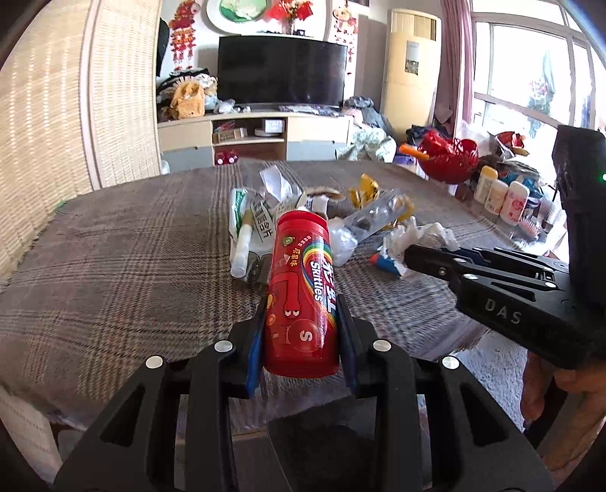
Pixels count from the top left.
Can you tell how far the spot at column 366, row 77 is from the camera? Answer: 69.2 in
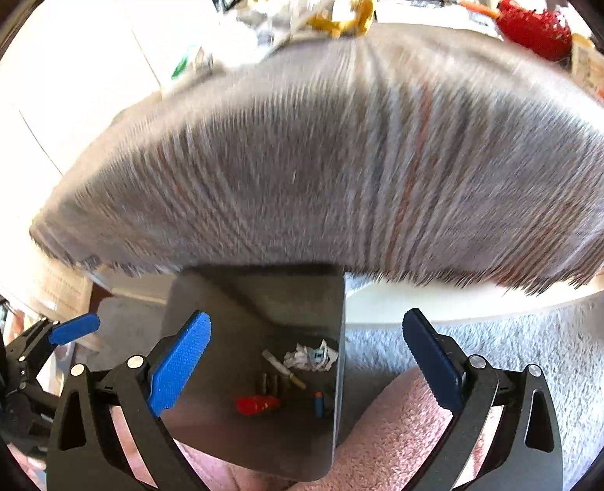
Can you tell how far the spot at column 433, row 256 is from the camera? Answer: 6.0 in
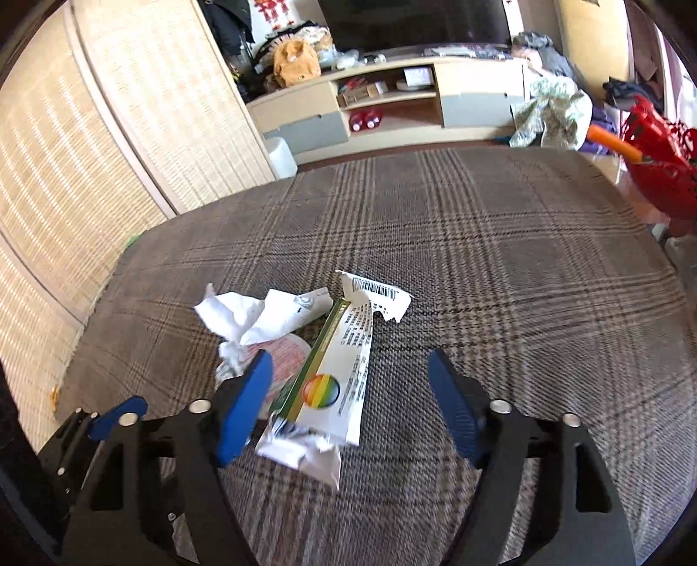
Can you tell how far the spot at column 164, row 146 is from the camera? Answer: 21.8 in
